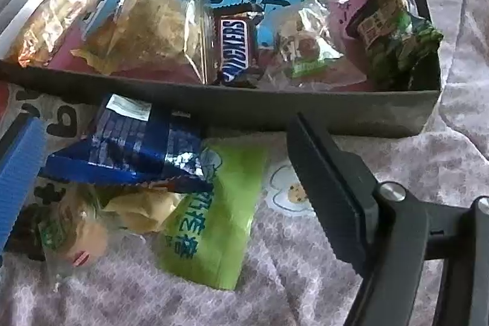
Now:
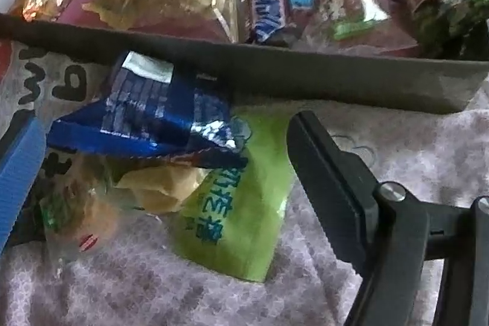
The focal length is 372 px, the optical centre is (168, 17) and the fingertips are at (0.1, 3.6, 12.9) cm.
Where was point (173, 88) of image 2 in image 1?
[150, 125]
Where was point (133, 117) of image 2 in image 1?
[115, 151]
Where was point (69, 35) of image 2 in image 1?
[60, 78]
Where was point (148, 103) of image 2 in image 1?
[127, 139]
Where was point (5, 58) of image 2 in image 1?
[3, 99]
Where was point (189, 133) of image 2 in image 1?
[163, 163]
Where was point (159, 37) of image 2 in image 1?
[137, 81]
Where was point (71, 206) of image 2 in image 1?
[65, 228]
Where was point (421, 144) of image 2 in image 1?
[376, 167]
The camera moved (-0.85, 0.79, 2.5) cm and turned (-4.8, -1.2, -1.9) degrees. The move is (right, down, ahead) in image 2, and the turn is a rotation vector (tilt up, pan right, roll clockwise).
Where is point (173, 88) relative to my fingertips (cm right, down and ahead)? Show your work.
Same point in image 1: (150, 125)
Lens distortion: small
With the camera's turn undone = (150, 125) rotated by (4.8, 1.2, 1.9) degrees = (155, 91)
Disparity in x = 155 - 173 = -18 px
Pixels from centre = 155 - 168 = -13 px
Depth = (focal length * move right - pixels from centre * move ahead) / disparity = (372 * (-0.85) - (-13) * 2.5) / (-18) = (-316.2 - (-32.5)) / (-18) = -283.7 / (-18) = 15.8 cm
Right of the camera = (x - centre x) * depth / focal length = (173 - 168) * 15.8 / 372 = 0.2 cm
Down from the camera = (y - centre y) * depth / focal length = (88 - 17) * 15.8 / 372 = 3.0 cm
Offset = (right, down, depth) - fingertips = (0.2, 3.0, 15.8) - (0.1, 3.6, 12.9) = (0.1, -0.6, 2.9) cm
Would closing now pinch that exact spot? no
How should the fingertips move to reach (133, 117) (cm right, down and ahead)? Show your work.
Same point in image 1: (115, 151)
Lens distortion: too large to triangulate
Depth by eye ≈ 12.9 cm
Right of the camera ≈ -1.3 cm
Down from the camera ≈ 3.6 cm
Offset = (right, down, depth) - fingertips = (-1.3, 3.6, 12.9) - (0.1, 3.6, 12.9) = (-1.4, 0.0, 0.0) cm
Would closing now pinch that exact spot? yes
